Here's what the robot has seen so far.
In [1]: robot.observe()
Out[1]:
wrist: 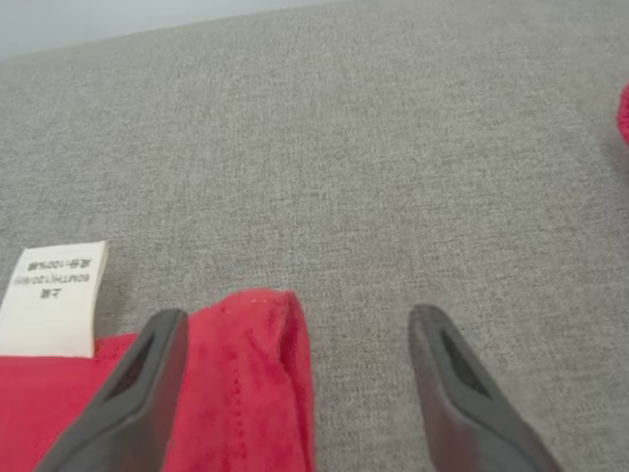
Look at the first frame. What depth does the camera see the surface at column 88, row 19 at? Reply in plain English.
It's 471 millimetres away.
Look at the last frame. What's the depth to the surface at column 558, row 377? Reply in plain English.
Roughly 130 millimetres from the viewpoint.
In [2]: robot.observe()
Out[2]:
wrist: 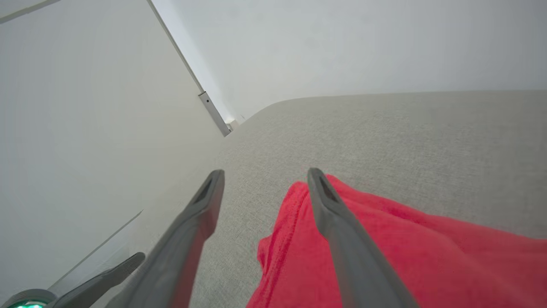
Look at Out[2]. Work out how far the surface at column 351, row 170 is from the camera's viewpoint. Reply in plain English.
Estimated at 244 millimetres.
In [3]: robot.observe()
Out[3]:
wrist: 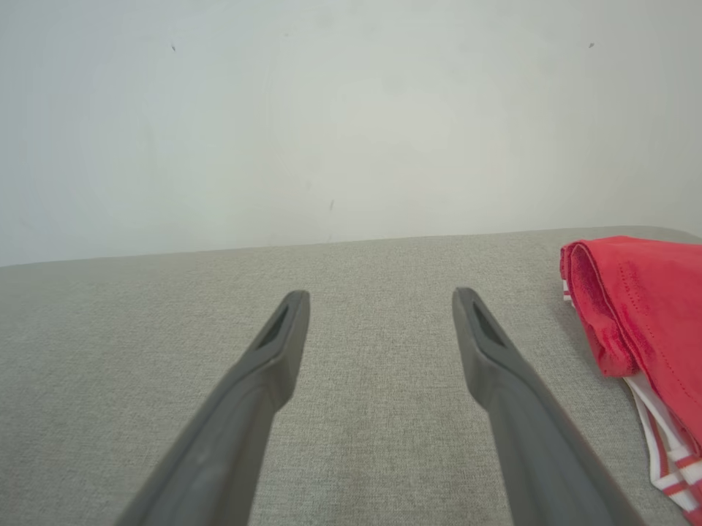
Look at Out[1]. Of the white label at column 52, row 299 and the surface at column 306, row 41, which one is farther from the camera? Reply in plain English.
The surface at column 306, row 41 is the more distant one.
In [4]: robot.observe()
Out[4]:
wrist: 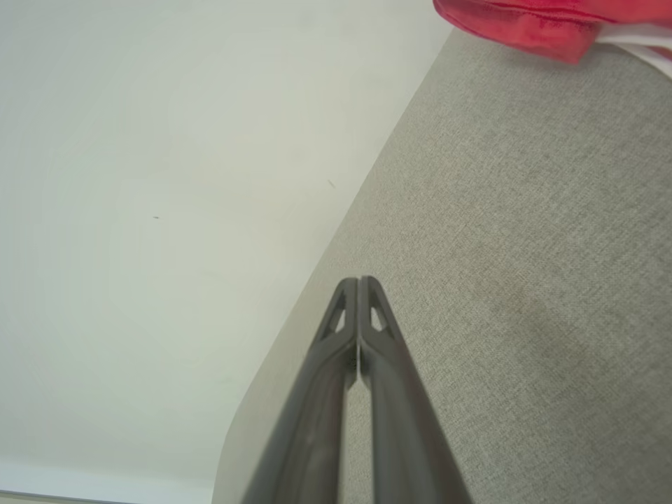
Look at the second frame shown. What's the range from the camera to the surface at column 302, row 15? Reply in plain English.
That's 544 millimetres.
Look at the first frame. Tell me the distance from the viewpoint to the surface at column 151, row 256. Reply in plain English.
174 millimetres, roughly.
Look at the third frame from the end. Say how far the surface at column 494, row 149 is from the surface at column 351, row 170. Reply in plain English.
Looks like 129 millimetres.
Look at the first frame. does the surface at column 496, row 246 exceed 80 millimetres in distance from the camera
yes
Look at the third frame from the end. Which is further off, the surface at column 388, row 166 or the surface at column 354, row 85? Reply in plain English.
The surface at column 354, row 85 sits farther back.
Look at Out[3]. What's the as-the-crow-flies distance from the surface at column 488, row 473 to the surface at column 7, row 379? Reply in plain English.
Just about 346 millimetres.
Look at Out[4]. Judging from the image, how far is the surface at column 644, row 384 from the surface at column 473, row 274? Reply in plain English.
About 98 millimetres, straight-line.
